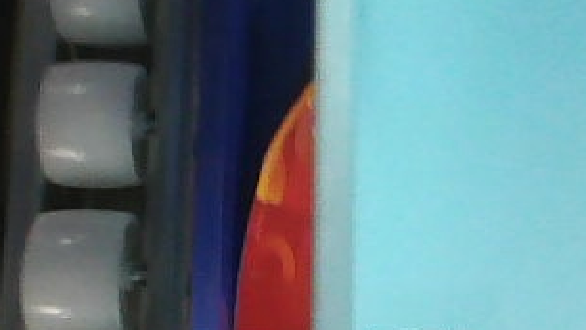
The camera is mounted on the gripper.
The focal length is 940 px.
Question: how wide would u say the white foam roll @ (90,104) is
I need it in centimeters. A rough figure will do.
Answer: 3 cm

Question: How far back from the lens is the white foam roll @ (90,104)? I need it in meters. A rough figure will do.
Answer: 0.24 m

